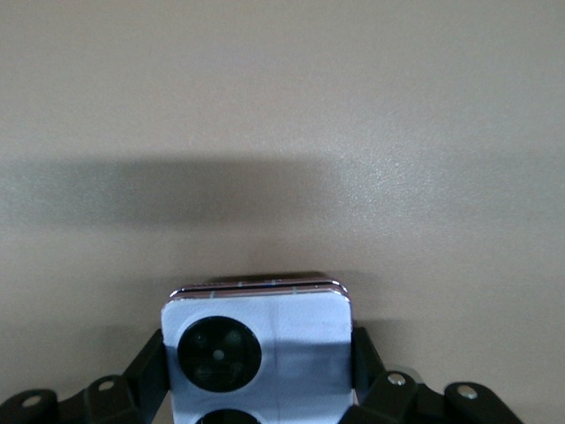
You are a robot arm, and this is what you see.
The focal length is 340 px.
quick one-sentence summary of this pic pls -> A pale phone with big round dark camera lenses sits between two black gripper fingers, in front of a plain beige-grey surface.
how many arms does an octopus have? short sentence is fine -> An octopus has eight arms.
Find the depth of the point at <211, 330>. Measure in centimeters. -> 12.7
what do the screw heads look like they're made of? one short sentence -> They look like metal.
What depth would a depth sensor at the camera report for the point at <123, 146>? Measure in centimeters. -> 14.9
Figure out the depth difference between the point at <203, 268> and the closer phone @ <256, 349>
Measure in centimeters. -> 2.4
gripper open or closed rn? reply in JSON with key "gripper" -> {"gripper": "partly open"}
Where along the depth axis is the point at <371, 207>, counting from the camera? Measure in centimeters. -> 15.2
